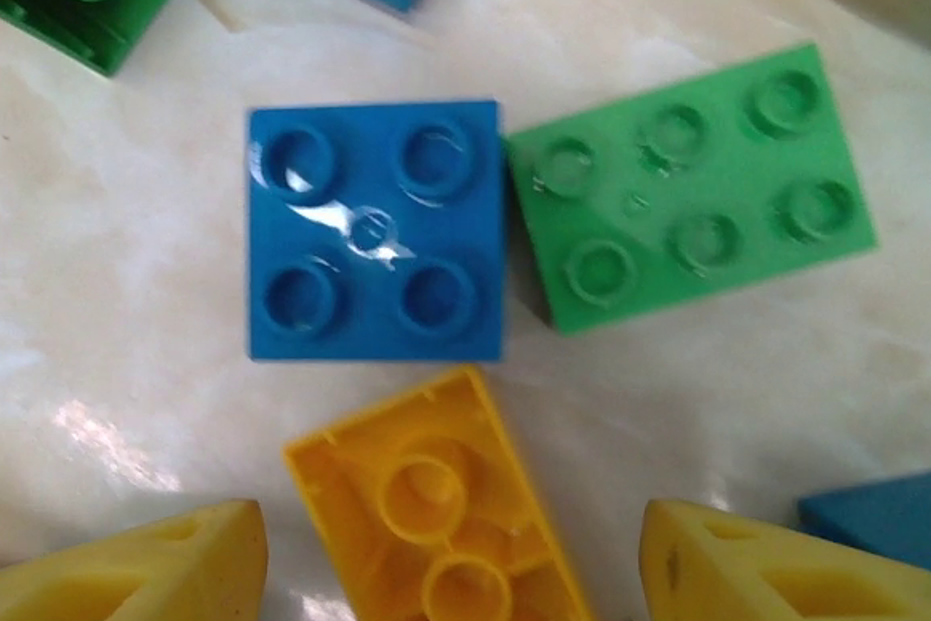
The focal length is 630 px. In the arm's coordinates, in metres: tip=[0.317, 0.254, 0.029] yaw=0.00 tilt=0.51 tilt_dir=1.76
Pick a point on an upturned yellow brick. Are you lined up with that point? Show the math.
Upturned yellow brick: pixel (434, 528)
Where the gripper would land: (454, 529)
Gap right in the picture ≈ -0.003 m
Gap up in the picture ≈ 0.000 m
Picture right, in the arm's axes = (cos(yaw), sin(yaw)) = (cos(0.00), sin(0.00)) = (1.000, 0.000)
Picture up, in the arm's axes = (-sin(yaw), cos(yaw)) = (0.000, 1.000)
Move = gap right × picture right + gap up × picture up = -0.003 × (1.000, 0.000) + 0.000 × (0.000, 1.000) = (-0.003, 0.000) m
Goal = tip + move = (0.317, 0.254) + (-0.003, 0.000) = (0.314, 0.254) m
Length of the move = √((-0.003)² + 0.000²) = 0.003 m
Lined up (within 0.02 m)? 0.003 < 0.02, so yes
